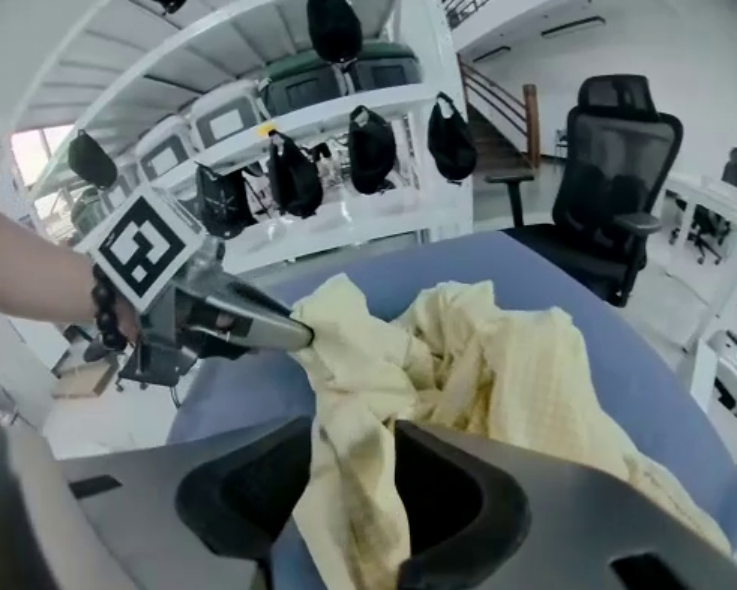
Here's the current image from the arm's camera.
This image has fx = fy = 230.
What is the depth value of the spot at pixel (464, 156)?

~0.631 m

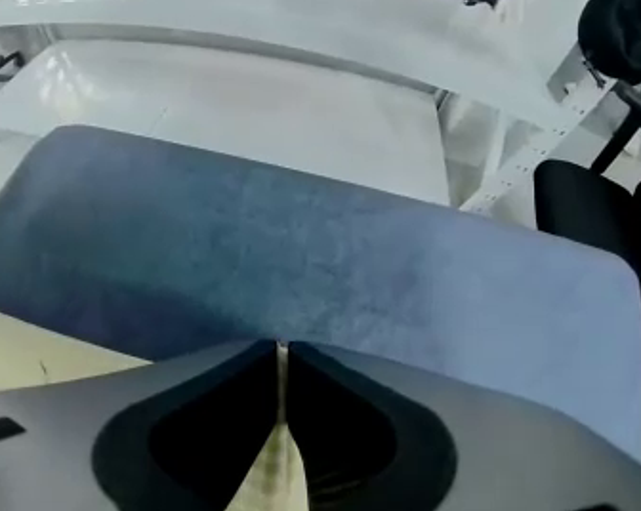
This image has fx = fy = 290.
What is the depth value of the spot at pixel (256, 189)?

~0.202 m

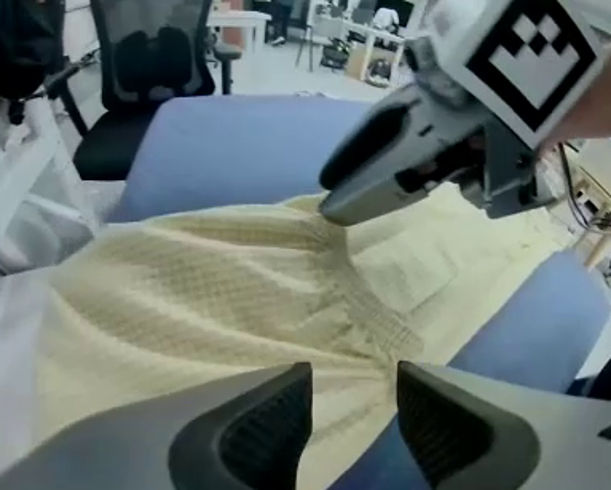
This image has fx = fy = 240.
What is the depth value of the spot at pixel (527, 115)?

~0.072 m

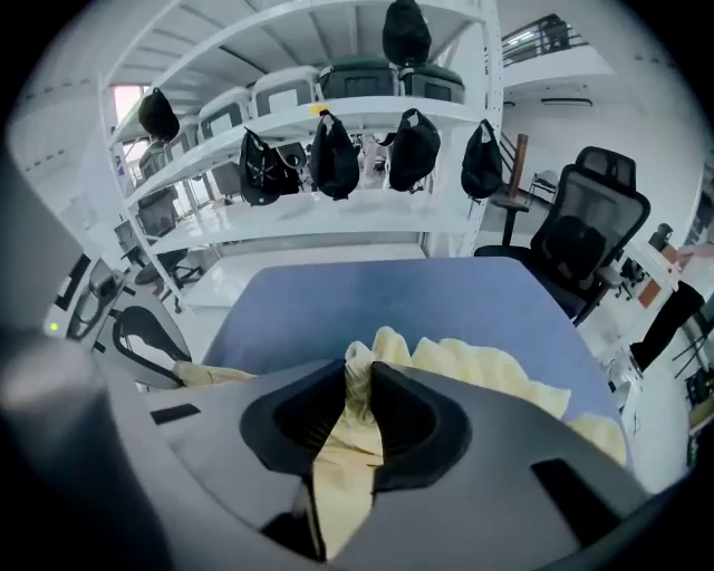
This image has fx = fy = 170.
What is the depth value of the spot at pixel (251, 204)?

~0.525 m

